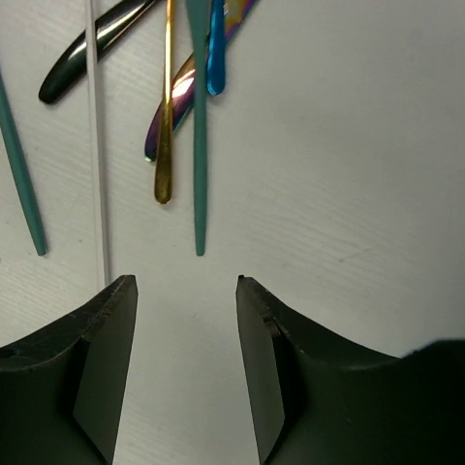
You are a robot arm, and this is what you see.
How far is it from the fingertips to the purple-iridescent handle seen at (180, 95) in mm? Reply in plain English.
The purple-iridescent handle seen at (180, 95) is 123 mm away.
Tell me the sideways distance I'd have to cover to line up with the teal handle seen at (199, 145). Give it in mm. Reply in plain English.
Maybe 8 mm right.
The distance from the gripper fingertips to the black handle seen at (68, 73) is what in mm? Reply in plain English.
That's about 150 mm.
